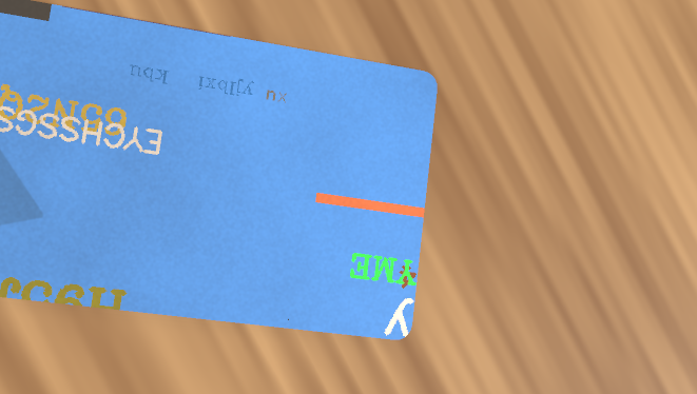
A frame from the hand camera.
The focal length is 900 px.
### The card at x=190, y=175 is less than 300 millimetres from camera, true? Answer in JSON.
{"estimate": true}

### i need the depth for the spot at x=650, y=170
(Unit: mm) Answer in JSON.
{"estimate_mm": 191}

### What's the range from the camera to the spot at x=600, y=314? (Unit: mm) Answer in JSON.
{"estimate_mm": 185}

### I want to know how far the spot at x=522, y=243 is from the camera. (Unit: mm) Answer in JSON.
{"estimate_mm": 183}

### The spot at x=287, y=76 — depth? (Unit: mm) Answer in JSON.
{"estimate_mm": 174}

